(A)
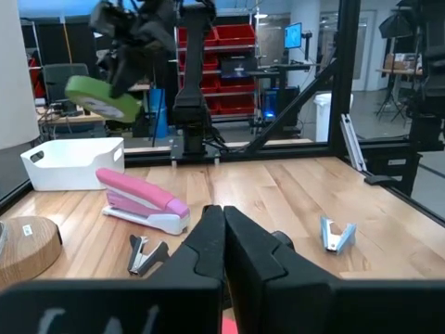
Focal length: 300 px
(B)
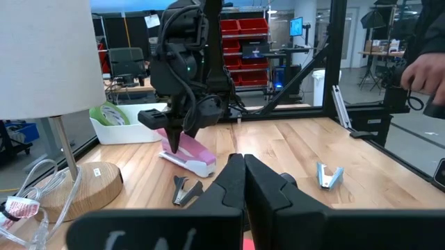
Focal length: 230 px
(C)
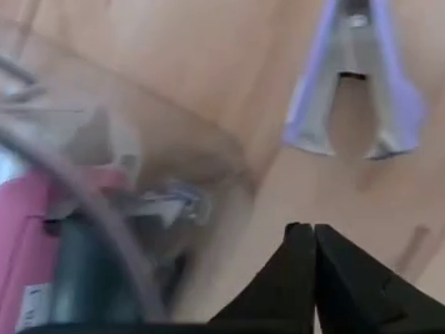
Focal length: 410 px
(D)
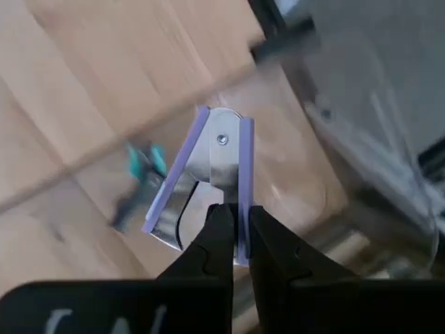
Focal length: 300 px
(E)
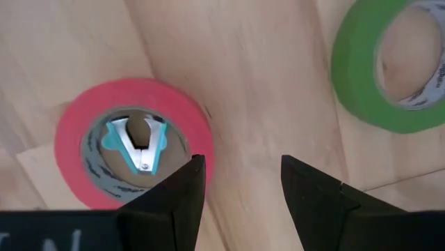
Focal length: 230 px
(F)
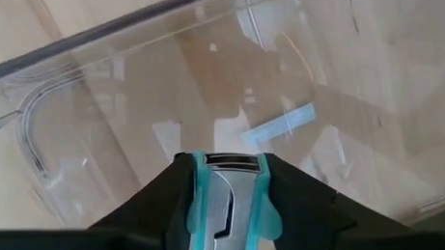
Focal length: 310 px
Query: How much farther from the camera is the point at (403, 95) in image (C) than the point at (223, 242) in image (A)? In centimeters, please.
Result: 4.5 centimeters
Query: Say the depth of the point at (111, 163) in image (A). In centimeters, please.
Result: 62.4 centimeters
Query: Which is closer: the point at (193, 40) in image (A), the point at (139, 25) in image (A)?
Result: the point at (139, 25) in image (A)
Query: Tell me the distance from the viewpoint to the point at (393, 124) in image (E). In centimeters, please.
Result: 18.1 centimeters
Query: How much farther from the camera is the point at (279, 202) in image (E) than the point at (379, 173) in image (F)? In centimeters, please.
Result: 3.5 centimeters
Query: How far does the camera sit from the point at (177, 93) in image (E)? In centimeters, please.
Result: 16.2 centimeters
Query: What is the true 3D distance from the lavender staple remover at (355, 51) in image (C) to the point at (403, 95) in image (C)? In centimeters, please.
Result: 2.1 centimeters
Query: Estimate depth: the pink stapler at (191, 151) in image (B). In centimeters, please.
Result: 46.0 centimeters
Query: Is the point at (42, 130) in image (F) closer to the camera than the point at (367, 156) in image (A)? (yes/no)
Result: yes
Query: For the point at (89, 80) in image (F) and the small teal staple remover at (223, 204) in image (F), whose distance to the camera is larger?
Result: the point at (89, 80) in image (F)
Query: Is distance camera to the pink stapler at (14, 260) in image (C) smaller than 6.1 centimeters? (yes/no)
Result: no
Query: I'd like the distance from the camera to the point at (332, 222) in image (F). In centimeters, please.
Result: 6.4 centimeters
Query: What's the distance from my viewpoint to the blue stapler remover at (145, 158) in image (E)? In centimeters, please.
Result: 18.0 centimeters
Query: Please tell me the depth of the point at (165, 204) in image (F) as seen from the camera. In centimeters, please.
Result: 6.9 centimeters
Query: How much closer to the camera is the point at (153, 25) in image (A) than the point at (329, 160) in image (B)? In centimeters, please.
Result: 6.8 centimeters
